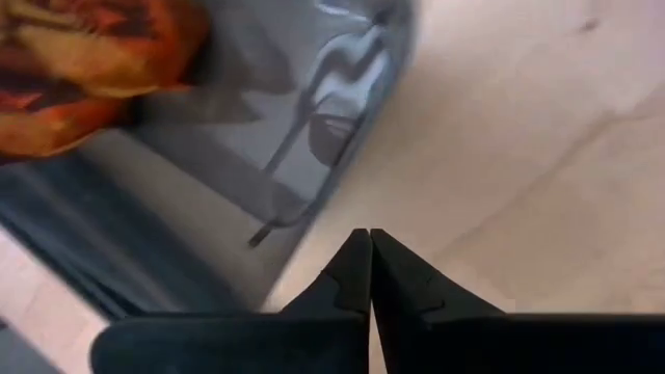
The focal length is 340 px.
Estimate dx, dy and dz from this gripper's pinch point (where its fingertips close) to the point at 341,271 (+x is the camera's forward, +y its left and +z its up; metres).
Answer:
(-0.035, 0.009, 0.001)

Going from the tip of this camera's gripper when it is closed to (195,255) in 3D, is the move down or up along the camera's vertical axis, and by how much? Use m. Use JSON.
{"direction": "down", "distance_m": 0.022}

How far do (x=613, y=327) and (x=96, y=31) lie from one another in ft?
0.578

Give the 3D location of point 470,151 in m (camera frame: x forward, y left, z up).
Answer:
(0.159, -0.064, 0.019)

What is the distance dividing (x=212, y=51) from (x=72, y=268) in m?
0.170

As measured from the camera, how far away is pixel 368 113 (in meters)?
0.165

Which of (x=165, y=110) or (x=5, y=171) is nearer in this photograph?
(x=165, y=110)

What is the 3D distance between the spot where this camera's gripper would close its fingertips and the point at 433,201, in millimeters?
73

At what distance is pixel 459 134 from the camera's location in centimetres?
15.8

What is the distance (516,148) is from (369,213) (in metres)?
0.077

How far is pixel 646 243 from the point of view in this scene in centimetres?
15.2

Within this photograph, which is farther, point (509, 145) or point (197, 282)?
point (197, 282)

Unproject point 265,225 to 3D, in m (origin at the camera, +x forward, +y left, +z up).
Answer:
(0.195, 0.040, -0.021)

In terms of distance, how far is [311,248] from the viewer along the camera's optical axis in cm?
19.3

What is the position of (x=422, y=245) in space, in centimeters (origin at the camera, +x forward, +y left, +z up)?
(17.7, -4.6, -2.9)

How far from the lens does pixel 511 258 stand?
0.168 metres

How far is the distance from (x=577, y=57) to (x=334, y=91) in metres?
0.105

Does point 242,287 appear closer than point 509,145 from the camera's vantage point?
No

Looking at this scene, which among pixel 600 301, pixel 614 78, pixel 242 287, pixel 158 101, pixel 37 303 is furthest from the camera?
pixel 37 303

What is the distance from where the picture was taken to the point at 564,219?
15.7 centimetres

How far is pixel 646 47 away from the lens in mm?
133

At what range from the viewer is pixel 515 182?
15.8 cm

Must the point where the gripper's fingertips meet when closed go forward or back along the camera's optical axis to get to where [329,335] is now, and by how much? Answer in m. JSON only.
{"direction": "back", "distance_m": 0.076}

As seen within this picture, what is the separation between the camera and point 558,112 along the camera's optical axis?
146 mm

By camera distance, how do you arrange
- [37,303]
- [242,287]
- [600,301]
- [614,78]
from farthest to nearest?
[37,303]
[242,287]
[600,301]
[614,78]

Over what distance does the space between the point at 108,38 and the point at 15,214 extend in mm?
162

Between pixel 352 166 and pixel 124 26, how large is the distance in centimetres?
11.7
